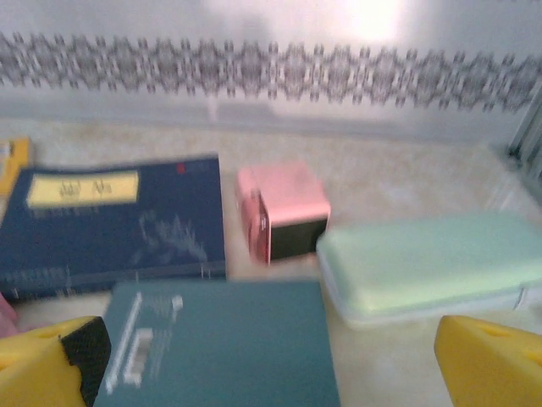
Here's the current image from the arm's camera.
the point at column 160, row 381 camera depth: 19.9 cm.
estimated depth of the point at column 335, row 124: 52.2 cm.
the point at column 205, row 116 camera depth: 52.9 cm.
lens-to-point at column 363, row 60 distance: 46.4 cm.
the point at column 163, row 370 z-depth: 20.5 cm.
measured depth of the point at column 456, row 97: 48.4 cm.
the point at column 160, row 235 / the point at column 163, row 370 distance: 11.5 cm.
